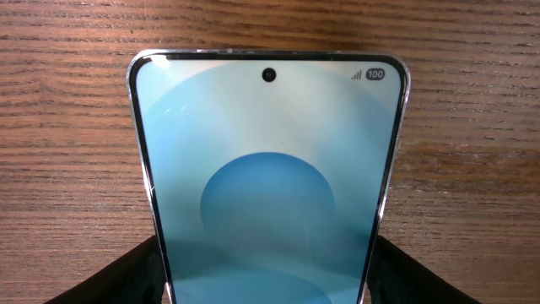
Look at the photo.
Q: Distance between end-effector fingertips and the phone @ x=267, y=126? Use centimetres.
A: about 4.9 cm
